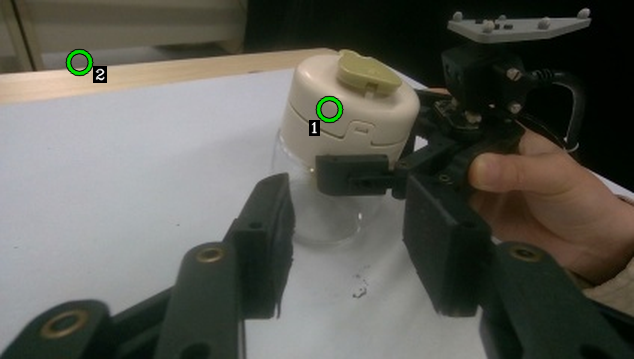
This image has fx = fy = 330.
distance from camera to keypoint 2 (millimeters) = 1626
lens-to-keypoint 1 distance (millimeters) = 171
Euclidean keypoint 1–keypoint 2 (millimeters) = 1971
